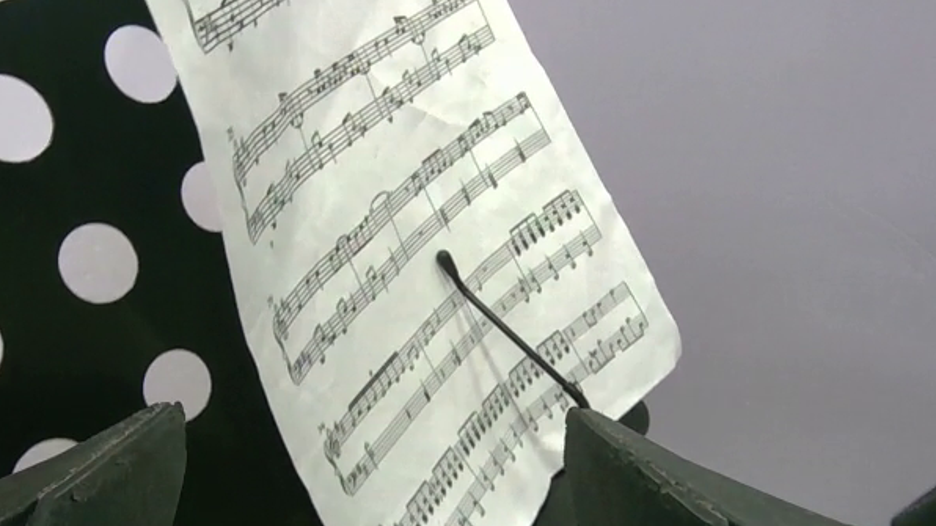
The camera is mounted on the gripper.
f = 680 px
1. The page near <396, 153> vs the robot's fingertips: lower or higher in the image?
In the image, the page near <396, 153> appears higher than the robot's fingertips.
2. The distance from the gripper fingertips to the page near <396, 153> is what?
I'd put it at 5.6 in.
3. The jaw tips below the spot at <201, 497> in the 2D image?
No.
